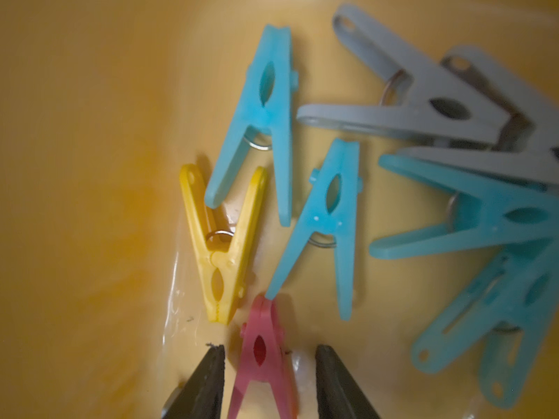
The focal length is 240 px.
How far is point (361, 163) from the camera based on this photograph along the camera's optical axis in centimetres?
8.1

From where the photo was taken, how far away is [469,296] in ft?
0.27

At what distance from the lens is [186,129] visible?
8.5cm

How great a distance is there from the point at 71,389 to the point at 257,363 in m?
0.06

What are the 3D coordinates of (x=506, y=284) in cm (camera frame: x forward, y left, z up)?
(7.4, -6.9, -2.1)

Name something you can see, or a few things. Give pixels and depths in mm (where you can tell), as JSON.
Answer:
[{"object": "storage box", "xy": [53, 182]}, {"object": "pink clothespin", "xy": [261, 365], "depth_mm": 87}]

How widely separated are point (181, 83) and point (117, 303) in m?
0.07

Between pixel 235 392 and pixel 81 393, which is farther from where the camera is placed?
pixel 235 392

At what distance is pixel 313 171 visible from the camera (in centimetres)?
7.6

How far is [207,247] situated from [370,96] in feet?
0.24

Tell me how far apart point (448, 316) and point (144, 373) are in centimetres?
12.4

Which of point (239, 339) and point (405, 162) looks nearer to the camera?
point (405, 162)

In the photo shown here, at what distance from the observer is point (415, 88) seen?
0.07m

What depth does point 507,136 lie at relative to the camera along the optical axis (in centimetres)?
7.1

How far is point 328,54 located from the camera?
0.256 ft

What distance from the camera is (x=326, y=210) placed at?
75mm

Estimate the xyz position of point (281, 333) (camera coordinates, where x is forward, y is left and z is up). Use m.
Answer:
(0.090, 0.000, -0.046)
